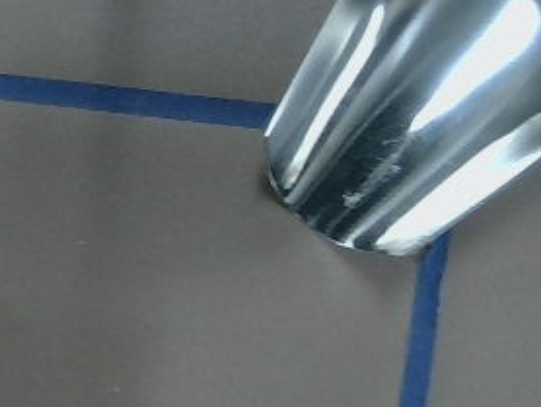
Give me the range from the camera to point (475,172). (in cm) 32.7 centimetres.
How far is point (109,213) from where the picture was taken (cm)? 34.2 centimetres.
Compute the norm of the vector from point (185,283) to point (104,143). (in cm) 6.2 centimetres.
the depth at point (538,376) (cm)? 35.0 centimetres.
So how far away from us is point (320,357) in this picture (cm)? 34.5 centimetres.
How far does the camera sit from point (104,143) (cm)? 34.3 centimetres.
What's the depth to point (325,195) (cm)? 33.5 centimetres.
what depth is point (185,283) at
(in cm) 34.3 centimetres.
